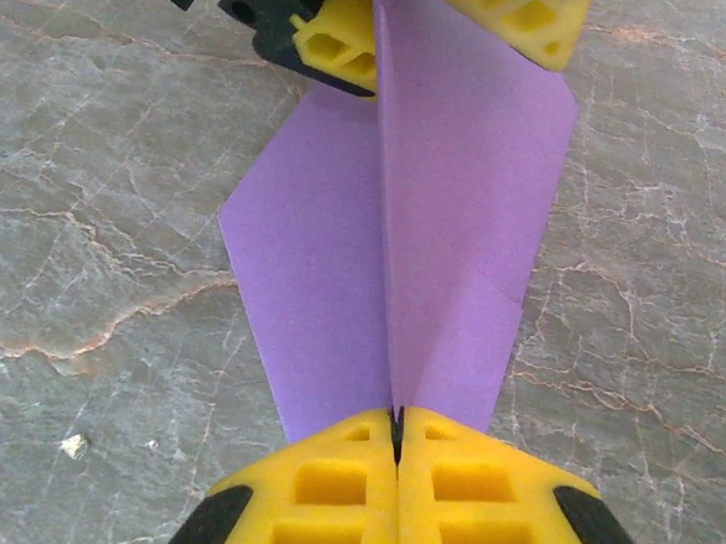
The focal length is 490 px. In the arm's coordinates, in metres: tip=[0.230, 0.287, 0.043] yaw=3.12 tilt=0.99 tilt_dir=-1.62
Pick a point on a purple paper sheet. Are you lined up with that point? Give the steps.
Purple paper sheet: at (477, 123)
Going straight down, the gripper lands at: (397, 457)
Error right in the image ≈ 0.025 m
Error up in the image ≈ 0.099 m
Image right, in the arm's axes = (cos(yaw), sin(yaw)) = (cos(3.12), sin(3.12)) = (-1.000, 0.022)
Image up, in the arm's axes = (-sin(yaw), cos(yaw)) = (-0.022, -1.000)
Move = error right * image right + error up * image up = 0.025 * (-1.000, 0.022) + 0.099 * (-0.022, -1.000) = (-0.027, -0.098) m
Target = tip + move = (0.230, 0.287) + (-0.027, -0.098) = (0.203, 0.189) m
Distance to move = sqrt((-0.027)^2 + (-0.098)^2) = 0.102 m
Lined up (within 0.02 m)? 0.102 >= 0.02, so no
